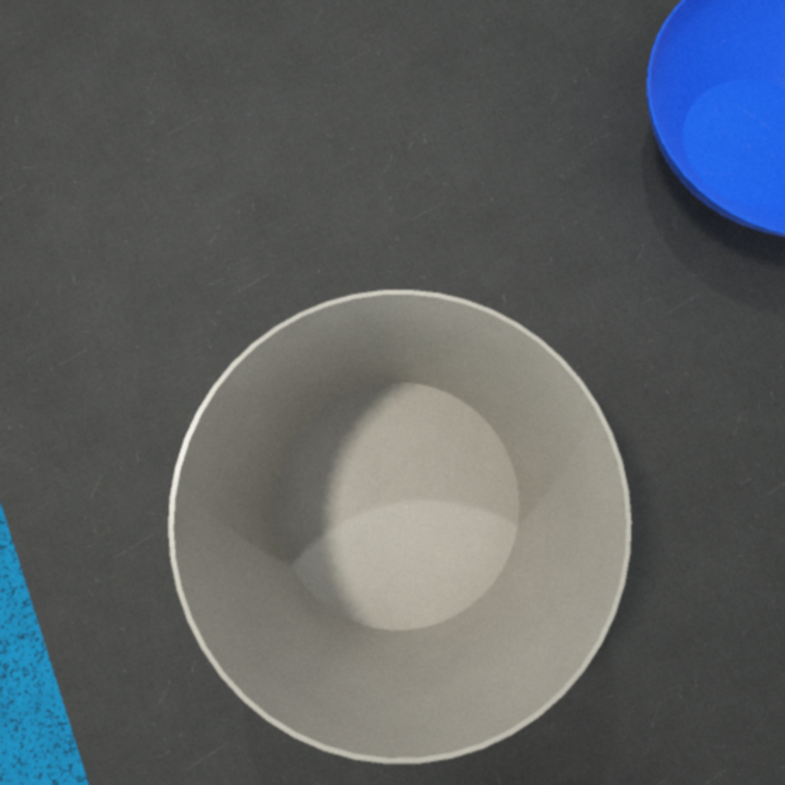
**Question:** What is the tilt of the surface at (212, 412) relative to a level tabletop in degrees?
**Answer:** 83°

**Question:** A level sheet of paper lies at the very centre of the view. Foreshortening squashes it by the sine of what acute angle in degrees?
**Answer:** 80°

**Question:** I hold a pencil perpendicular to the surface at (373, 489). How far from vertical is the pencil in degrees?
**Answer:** 0°

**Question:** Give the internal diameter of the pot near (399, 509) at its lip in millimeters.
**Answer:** 211 mm

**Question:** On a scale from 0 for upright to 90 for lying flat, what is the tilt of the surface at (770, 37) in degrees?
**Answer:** 49°

